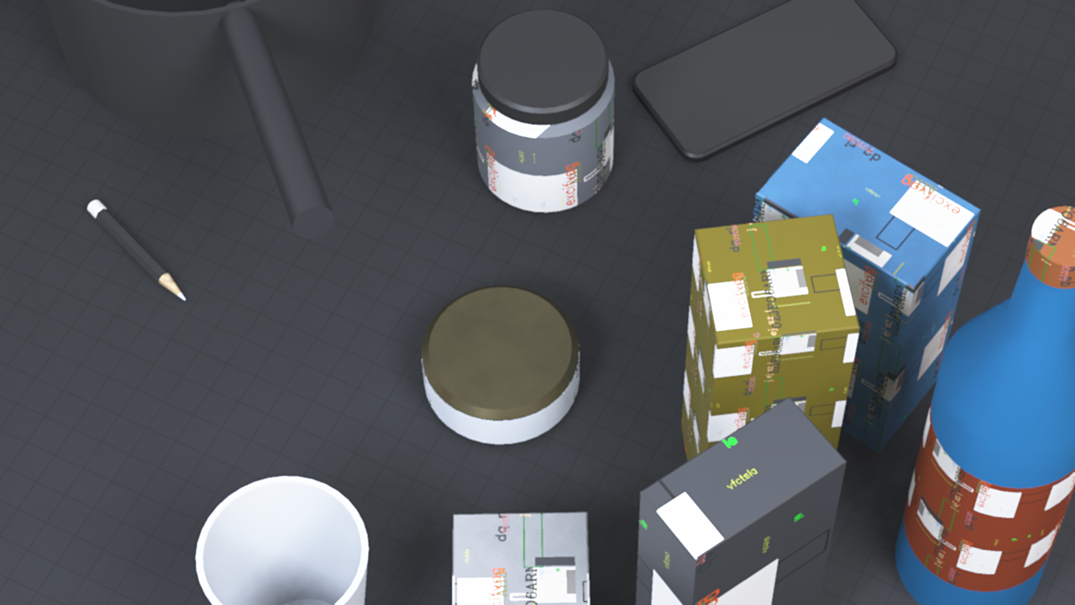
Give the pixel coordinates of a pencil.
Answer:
(133, 246)

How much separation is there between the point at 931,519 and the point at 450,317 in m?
0.29

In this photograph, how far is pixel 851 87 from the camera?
138.3 cm

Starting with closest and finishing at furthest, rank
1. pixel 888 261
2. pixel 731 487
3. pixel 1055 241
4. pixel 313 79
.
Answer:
1. pixel 1055 241
2. pixel 731 487
3. pixel 888 261
4. pixel 313 79

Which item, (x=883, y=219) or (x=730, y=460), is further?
(x=883, y=219)

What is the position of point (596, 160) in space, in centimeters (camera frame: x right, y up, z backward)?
(3.3, 8.0, -131.6)

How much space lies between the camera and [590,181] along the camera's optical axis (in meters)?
1.33

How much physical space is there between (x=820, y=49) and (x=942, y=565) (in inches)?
14.46

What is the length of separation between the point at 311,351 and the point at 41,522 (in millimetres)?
173

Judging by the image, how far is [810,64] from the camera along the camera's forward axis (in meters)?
1.39

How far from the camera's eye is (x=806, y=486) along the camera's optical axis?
1.03 metres

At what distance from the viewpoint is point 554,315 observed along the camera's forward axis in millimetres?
1265

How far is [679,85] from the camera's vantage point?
1.38 meters

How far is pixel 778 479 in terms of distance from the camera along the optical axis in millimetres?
1035

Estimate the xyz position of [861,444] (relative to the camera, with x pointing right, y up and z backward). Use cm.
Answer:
(17.4, -7.6, -125.9)

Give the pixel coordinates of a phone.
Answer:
(762, 74)

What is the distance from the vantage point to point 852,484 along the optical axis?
4.087 ft

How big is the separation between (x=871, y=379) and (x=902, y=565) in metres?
0.10

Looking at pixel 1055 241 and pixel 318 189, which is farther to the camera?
pixel 318 189
